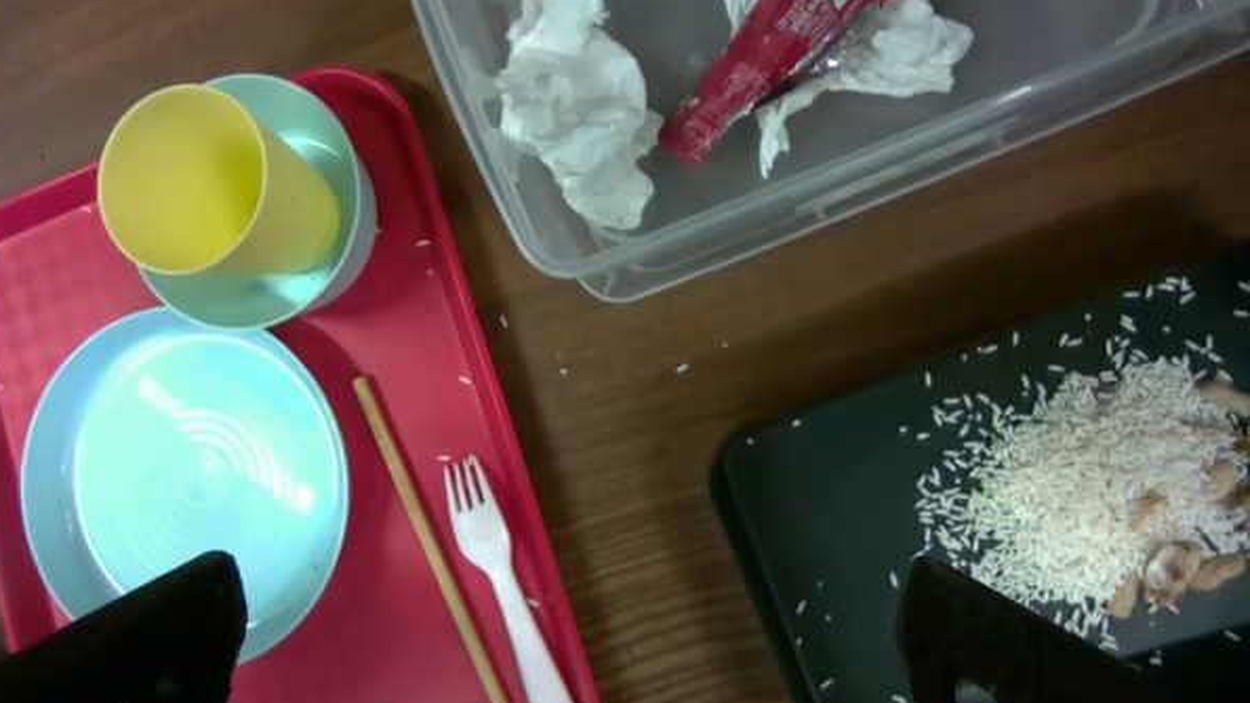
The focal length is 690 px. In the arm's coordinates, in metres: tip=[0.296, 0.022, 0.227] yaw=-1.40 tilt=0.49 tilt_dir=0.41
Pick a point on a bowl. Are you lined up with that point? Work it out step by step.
Bowl: at (186, 462)
Going straight down, the gripper lands at: (635, 434)
Gap right in the image ≈ -0.236 m
Gap up in the image ≈ -0.019 m
Image right, in the arm's axes = (cos(yaw), sin(yaw)) = (cos(-1.40), sin(-1.40)) = (0.170, -0.985)
Image up, in the arm's axes = (-sin(yaw), cos(yaw)) = (0.985, 0.170)
Move = gap right * image right + gap up * image up = -0.236 * (0.170, -0.985) + (-0.019) * (0.985, 0.170) = (-0.059, 0.229) m
Target = tip + move = (0.296, 0.022) + (-0.059, 0.229) = (0.237, 0.251) m
Distance to move = sqrt((-0.059)^2 + 0.229^2) = 0.236 m
Lined up (within 0.02 m)? 0.236 >= 0.02, so no
